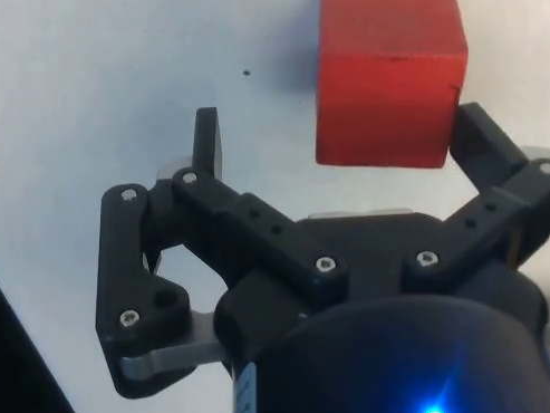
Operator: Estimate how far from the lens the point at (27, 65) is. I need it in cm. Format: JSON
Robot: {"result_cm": 29.2}
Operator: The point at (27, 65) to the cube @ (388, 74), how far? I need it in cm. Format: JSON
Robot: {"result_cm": 16.5}
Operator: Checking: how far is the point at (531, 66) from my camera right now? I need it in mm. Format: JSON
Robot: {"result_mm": 278}
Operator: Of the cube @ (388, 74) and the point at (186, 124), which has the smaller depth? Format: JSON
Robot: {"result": "cube @ (388, 74)"}
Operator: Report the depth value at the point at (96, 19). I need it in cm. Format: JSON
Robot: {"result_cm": 27.4}
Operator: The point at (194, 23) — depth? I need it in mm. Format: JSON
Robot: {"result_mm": 273}
